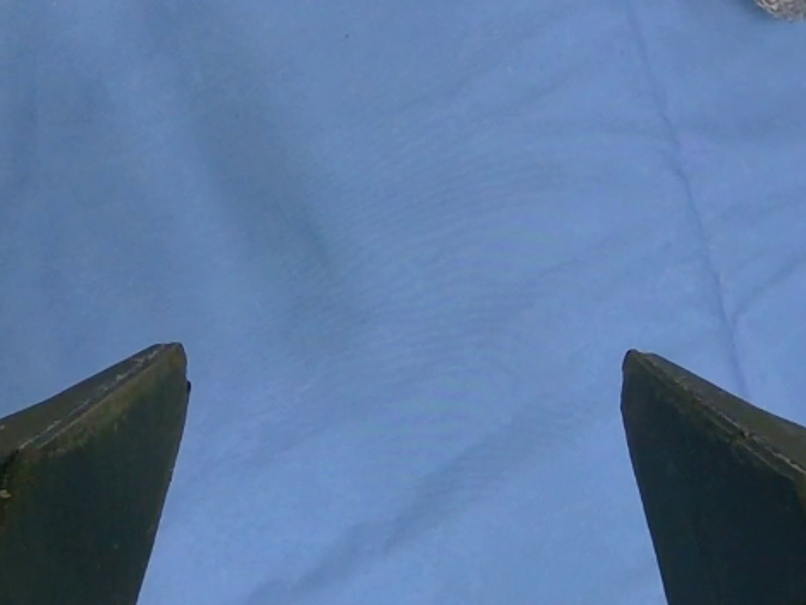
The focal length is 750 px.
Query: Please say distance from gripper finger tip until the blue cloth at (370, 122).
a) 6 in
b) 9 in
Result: a
